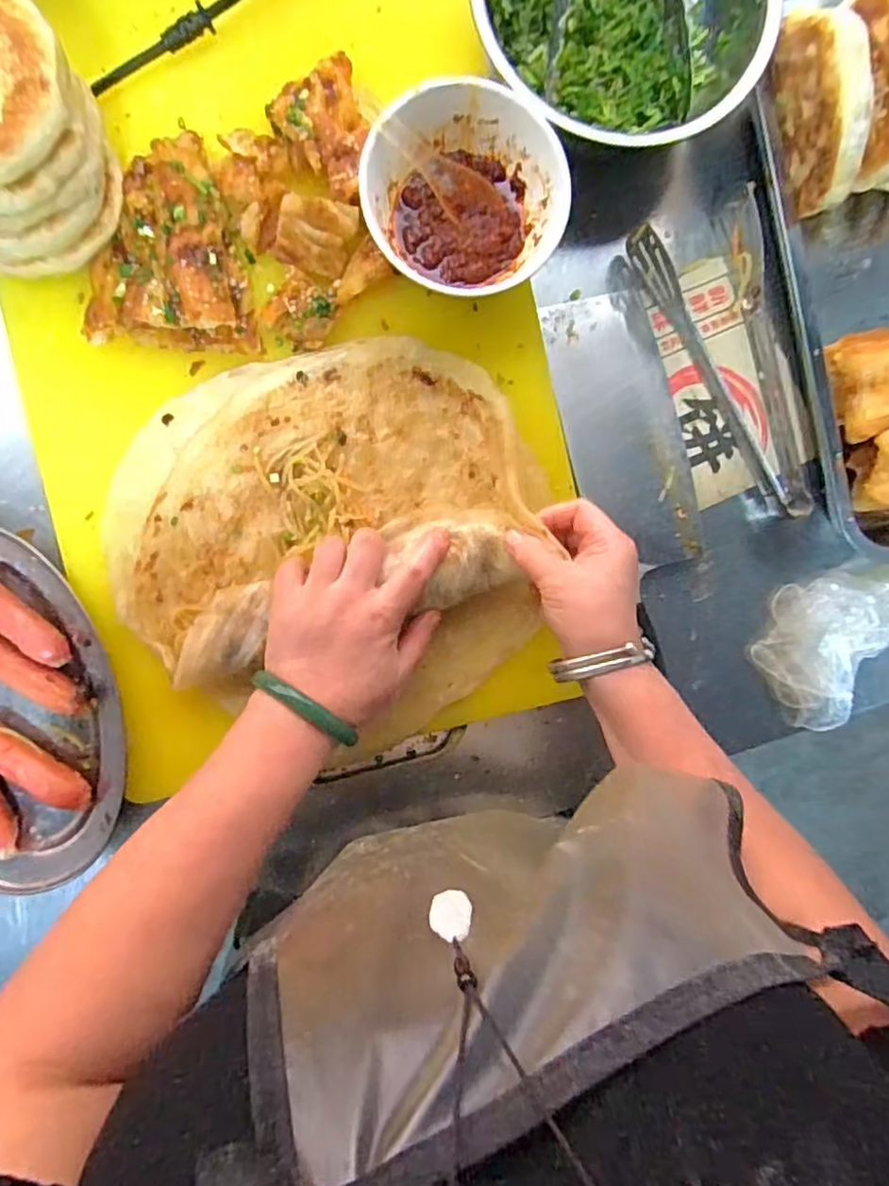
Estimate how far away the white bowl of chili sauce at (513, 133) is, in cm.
41.5
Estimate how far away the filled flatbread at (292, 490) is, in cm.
42.5
